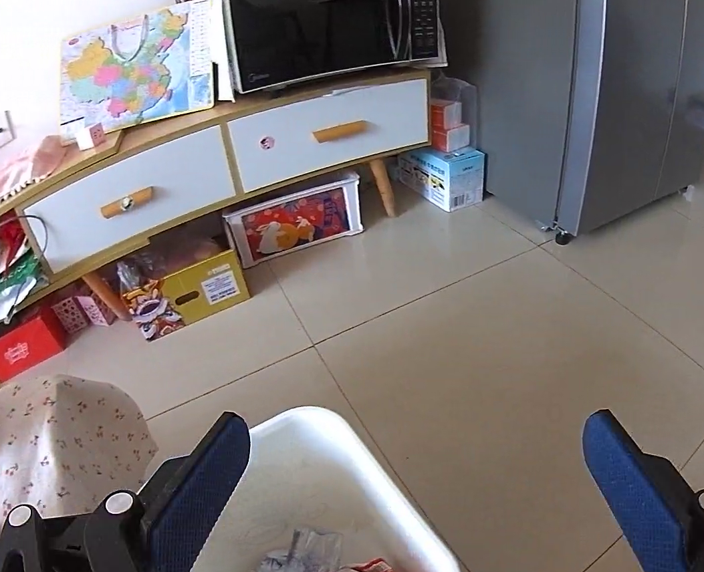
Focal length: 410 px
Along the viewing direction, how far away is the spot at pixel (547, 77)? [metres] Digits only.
0.746
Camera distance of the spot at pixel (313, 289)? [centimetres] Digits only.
90.9
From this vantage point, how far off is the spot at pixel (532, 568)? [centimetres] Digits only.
40.1
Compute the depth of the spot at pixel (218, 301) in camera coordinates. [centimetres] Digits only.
87.4
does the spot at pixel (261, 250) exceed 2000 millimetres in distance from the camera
no
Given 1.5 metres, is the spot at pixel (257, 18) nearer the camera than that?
yes
